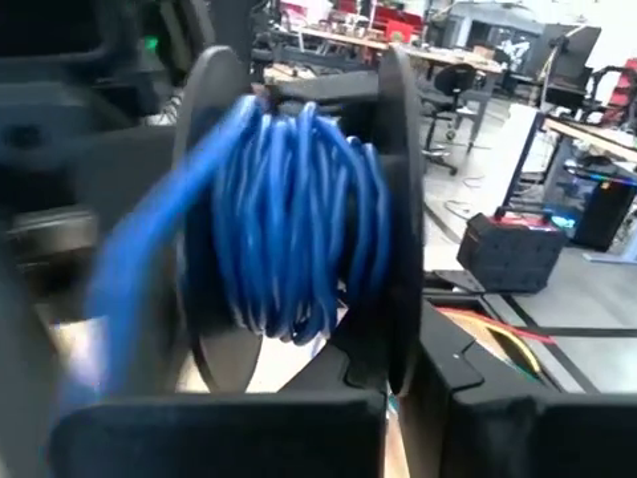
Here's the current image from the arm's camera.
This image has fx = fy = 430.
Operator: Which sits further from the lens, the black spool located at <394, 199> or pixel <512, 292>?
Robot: pixel <512, 292>
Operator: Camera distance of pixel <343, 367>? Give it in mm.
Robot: 64mm
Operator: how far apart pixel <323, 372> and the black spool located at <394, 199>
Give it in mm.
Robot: 40mm
